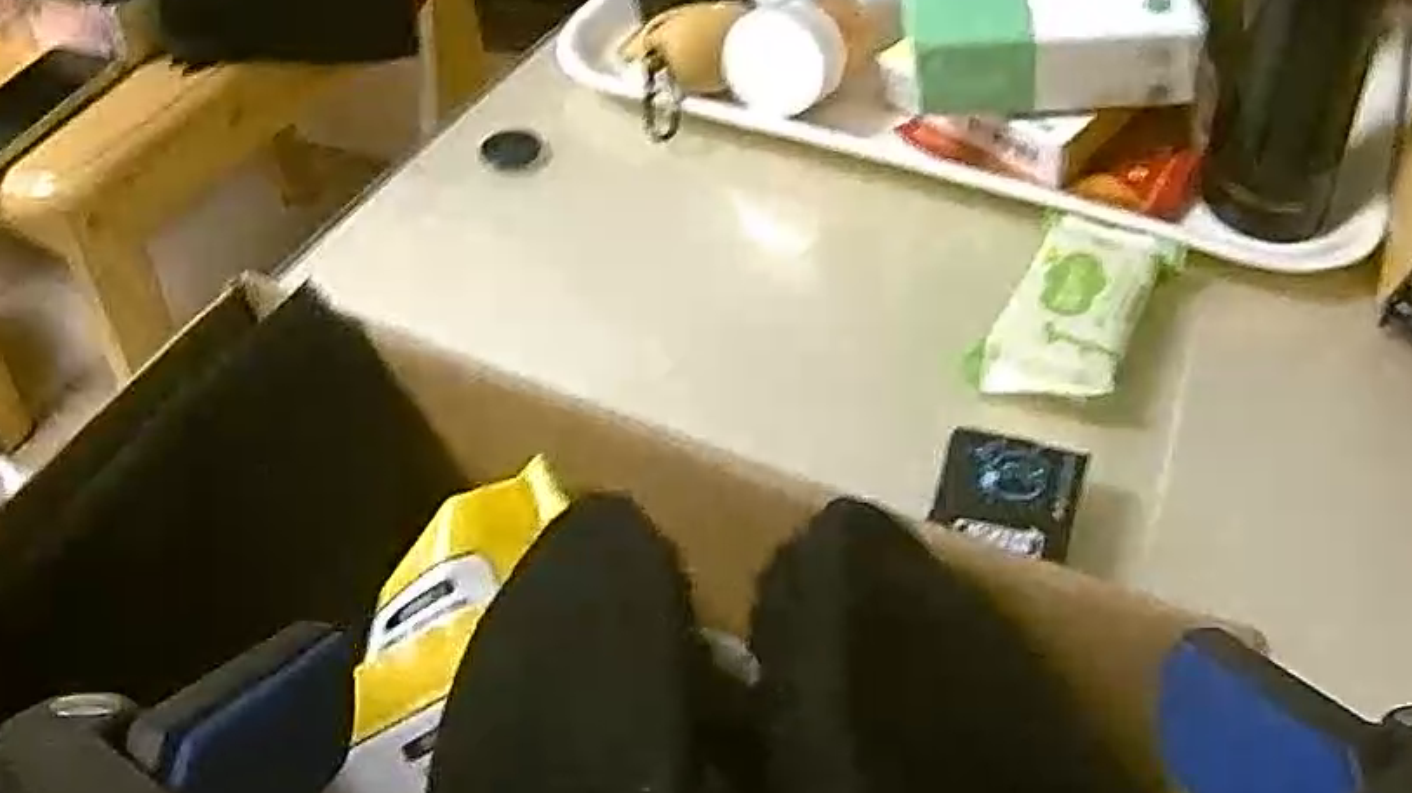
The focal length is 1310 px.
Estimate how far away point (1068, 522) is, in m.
0.44
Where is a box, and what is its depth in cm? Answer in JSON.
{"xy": [1018, 25], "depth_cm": 55.9}
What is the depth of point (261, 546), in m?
0.31
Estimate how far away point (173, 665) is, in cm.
29.3
